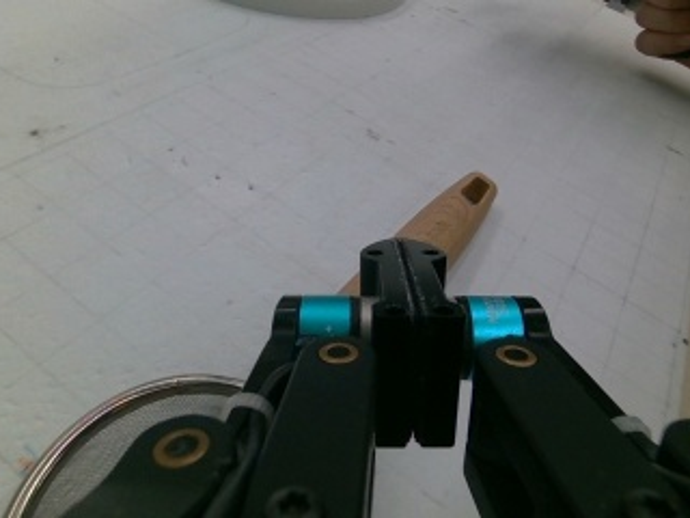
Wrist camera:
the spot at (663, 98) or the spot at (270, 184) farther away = spot at (663, 98)
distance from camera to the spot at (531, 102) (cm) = 29
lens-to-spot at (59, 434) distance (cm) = 12
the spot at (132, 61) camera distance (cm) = 24
